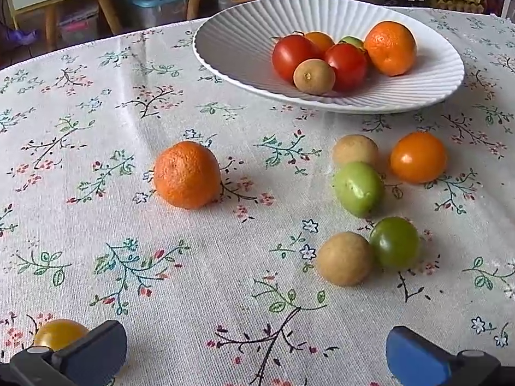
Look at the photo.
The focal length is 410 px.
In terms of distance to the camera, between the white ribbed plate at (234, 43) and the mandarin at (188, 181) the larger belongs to the white ribbed plate.
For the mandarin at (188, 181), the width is 3.6 centimetres.
